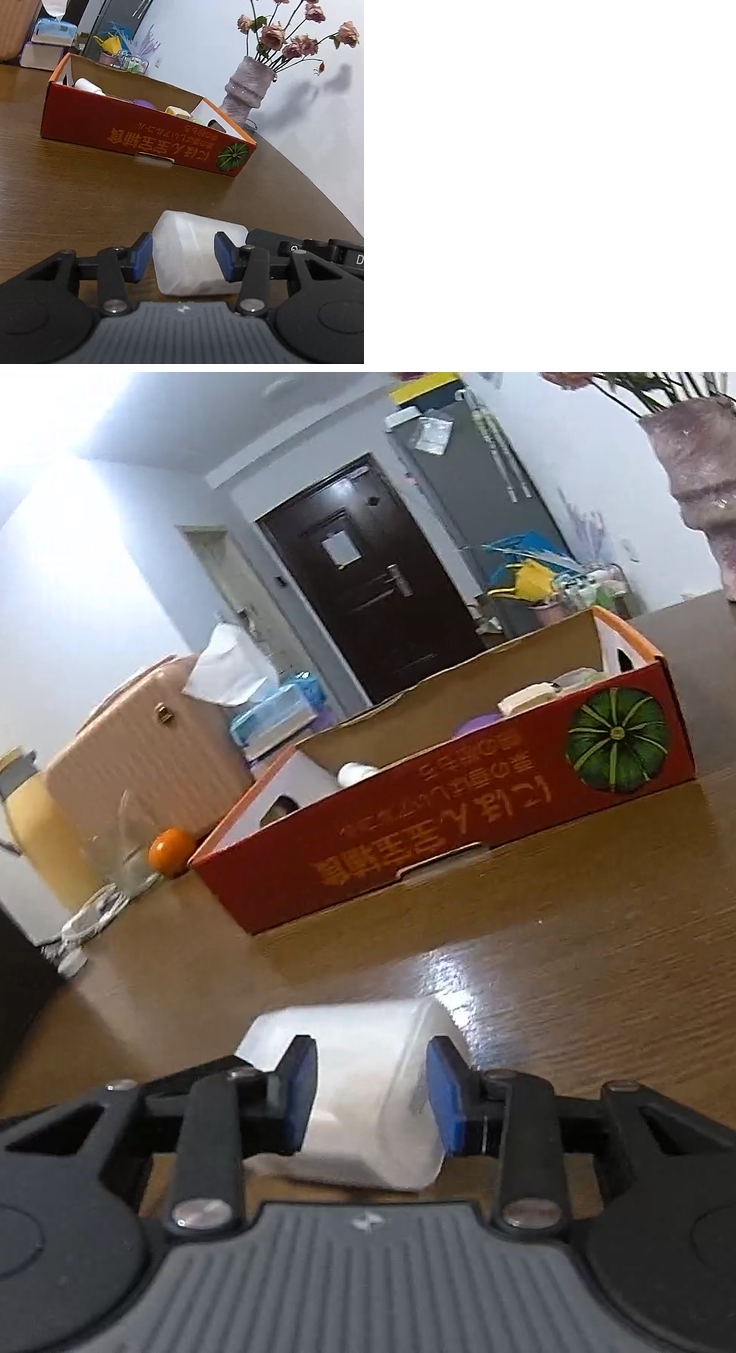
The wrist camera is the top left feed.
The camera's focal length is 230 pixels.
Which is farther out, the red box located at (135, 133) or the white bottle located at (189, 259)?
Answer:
the red box
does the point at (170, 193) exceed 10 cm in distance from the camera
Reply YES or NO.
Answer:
YES
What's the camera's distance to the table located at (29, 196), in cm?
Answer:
approx. 17.3 cm
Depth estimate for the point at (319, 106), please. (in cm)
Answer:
approx. 69.3 cm
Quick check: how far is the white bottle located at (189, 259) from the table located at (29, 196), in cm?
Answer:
approx. 14.5 cm
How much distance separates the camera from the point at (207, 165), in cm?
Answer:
approx. 36.6 cm
